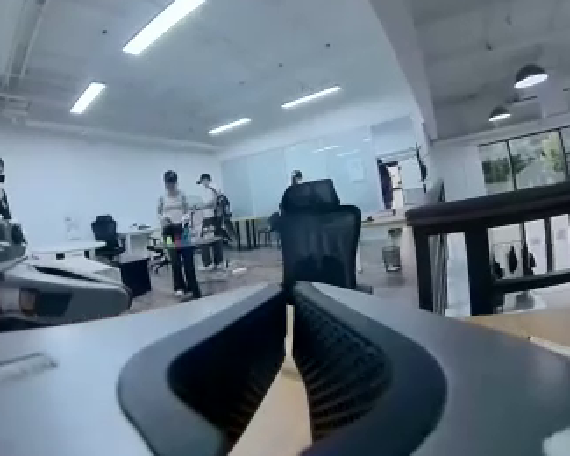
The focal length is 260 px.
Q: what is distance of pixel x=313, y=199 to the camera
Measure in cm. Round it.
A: The range from the camera to pixel x=313, y=199 is 153 centimeters.
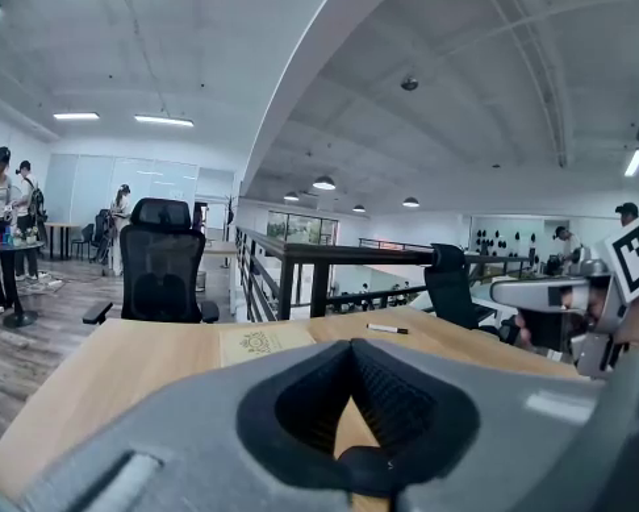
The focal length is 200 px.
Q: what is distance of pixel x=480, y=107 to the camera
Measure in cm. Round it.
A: The range from the camera to pixel x=480, y=107 is 226 centimeters.
